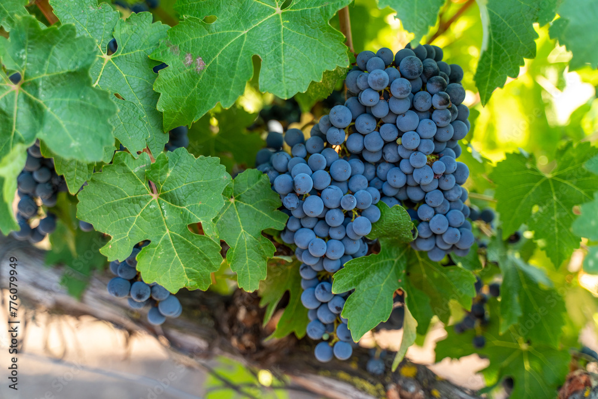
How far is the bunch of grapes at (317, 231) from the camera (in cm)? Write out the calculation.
Edge pixels: (276, 132), (345, 360)
Actual span ~ 15.3 cm
Apparent span = sqrt((345 - 276)**2 + (360 - 132)**2) = 238 px
Focal length ~ 1010 px
Distance from the camera = focal length * actual span / apparent span = 1010 * 15.3 / 238 = 64.9 cm
